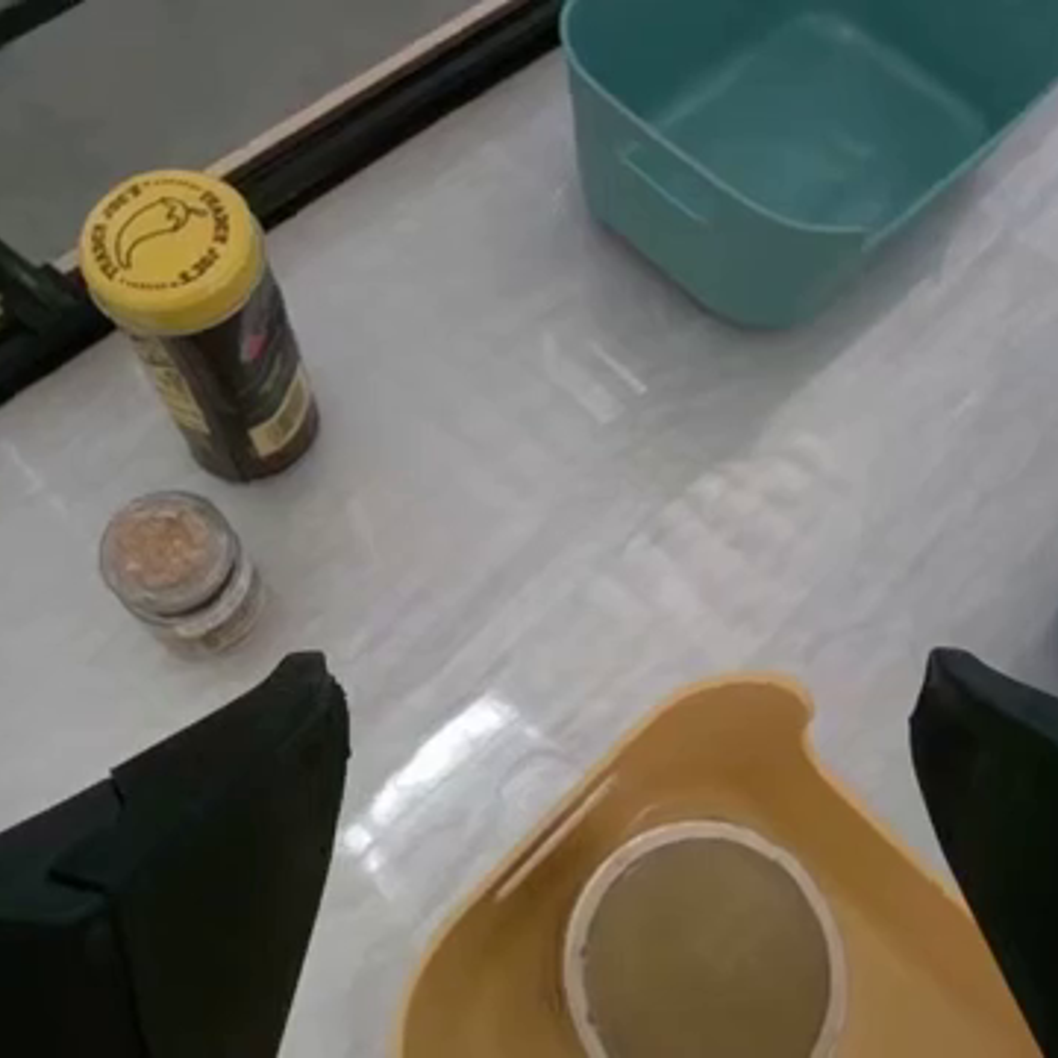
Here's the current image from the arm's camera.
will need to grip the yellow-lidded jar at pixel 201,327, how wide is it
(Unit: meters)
0.045 m
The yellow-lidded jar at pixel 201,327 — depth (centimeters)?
27.1 cm
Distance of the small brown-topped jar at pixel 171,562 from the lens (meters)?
0.285 m
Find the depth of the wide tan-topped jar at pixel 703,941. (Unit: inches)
7.8 in
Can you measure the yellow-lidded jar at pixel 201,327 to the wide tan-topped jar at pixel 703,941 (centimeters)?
20.8 cm
